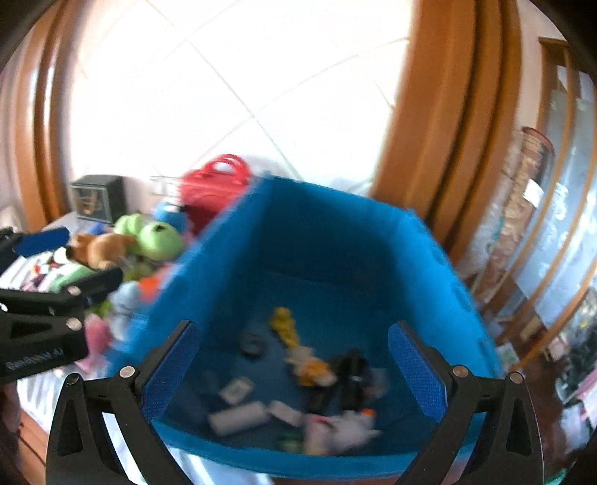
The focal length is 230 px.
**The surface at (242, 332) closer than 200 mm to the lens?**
no

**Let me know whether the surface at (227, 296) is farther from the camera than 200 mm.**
yes

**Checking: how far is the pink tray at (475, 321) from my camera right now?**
I don't see any pink tray in this image.

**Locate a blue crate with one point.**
(336, 239)

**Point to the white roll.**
(239, 414)

